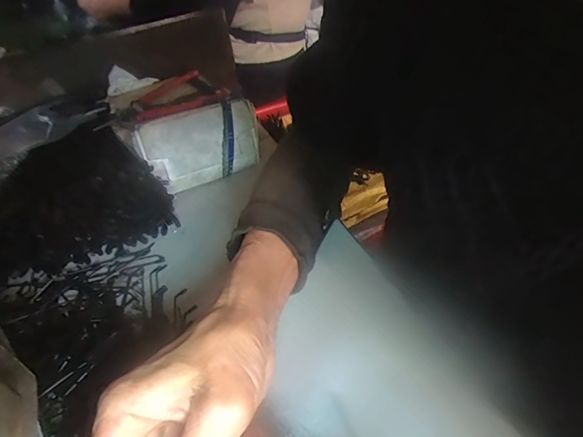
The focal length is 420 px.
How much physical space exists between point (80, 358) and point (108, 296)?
0.211ft

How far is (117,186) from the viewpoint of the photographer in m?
0.358

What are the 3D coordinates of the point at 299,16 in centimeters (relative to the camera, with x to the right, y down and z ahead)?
(2.0, -49.5, 102.0)

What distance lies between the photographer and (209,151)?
425 millimetres

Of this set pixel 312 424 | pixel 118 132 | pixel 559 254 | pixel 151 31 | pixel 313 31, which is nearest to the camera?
pixel 559 254

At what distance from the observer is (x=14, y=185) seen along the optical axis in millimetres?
372

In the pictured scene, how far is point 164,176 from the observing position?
414 mm

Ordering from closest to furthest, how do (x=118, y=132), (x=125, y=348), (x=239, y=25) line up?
(x=125, y=348) < (x=118, y=132) < (x=239, y=25)

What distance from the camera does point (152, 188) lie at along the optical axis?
36.8cm

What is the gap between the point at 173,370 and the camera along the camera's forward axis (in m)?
0.192

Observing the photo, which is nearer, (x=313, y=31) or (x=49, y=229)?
(x=49, y=229)

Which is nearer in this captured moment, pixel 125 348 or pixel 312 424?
pixel 312 424

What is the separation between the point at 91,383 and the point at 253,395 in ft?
0.491

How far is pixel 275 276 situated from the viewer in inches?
10.30

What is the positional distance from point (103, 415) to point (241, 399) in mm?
63

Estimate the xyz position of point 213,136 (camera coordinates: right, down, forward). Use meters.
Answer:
(-0.079, -0.083, 0.421)

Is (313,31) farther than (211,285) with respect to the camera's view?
Yes

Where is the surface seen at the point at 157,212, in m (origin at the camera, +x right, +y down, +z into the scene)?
(-0.124, -0.006, 0.383)

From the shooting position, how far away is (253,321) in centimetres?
21.1

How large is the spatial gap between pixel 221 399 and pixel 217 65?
1.569 feet

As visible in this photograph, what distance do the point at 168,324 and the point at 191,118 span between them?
0.197 meters

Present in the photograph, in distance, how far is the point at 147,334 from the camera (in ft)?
1.019

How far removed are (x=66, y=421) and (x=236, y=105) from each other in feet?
0.999
